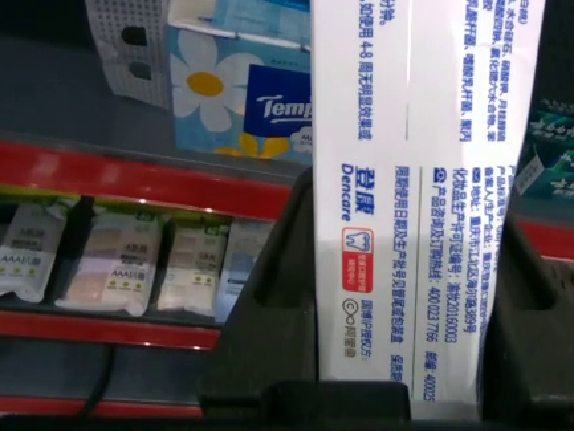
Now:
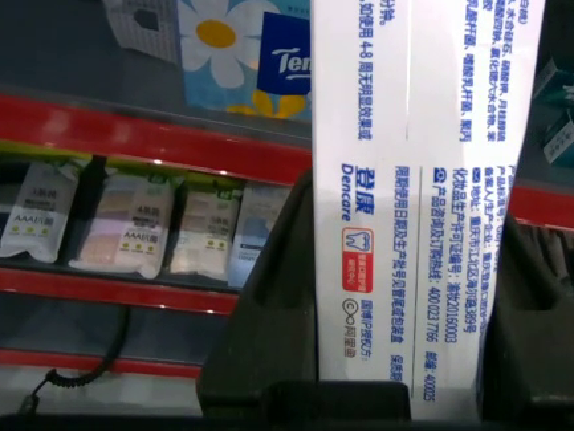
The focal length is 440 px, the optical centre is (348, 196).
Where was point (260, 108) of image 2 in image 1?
[246, 149]
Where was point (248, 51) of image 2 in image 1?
[235, 98]
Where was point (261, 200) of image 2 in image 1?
[248, 236]
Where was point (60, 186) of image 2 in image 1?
[48, 226]
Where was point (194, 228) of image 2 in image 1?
[181, 264]
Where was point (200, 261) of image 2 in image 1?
[187, 297]
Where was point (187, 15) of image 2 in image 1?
[179, 67]
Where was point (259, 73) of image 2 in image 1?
[245, 118]
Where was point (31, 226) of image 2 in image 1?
[18, 266]
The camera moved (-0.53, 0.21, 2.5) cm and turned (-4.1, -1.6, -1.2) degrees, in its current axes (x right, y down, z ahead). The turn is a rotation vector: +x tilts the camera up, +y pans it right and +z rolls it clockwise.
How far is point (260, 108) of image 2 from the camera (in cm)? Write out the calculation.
Same point in image 1: (246, 149)
Lens distortion: small
With the camera's turn undone = (246, 149) rotated by (4.1, 1.6, 1.2) degrees = (259, 115)
Shift in y = 115 - 108 = 7 px, too small to triangulate
Depth ≈ 39.6 cm
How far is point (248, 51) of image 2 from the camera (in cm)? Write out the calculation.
Same point in image 1: (235, 98)
Lens distortion: small
With the camera's turn undone = (235, 98) rotated by (4.1, 1.6, 1.2) degrees = (248, 63)
Shift in y = 63 - 51 = 12 px
Pixels from centre = 63 - 196 = -133 px
Depth = (focal length * move down - pixels from centre * move ahead) / shift = (440 * 0.21 - (-133) * 2.5) / 12 = (92.4 - (-332.5)) / 12 = 424.9 / 12 = 35.4 cm
